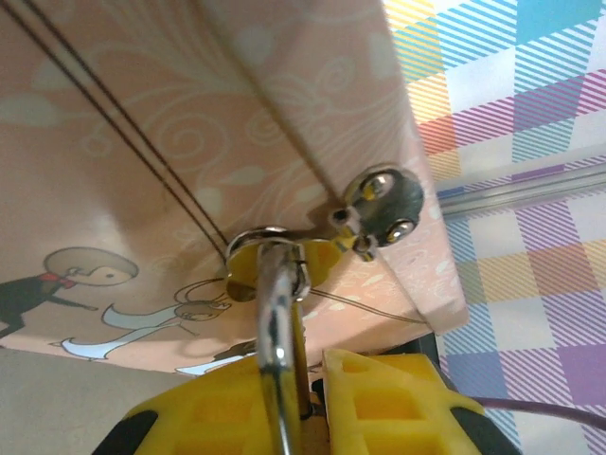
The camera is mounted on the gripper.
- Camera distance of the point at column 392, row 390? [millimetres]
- roughly 70 mm
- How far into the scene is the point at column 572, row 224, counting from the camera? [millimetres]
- roughly 683 mm
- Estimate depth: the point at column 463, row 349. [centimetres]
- roughly 67.1 cm
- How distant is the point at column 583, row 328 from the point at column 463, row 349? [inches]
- roughly 7.5 in
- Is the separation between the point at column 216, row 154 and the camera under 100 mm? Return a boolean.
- true
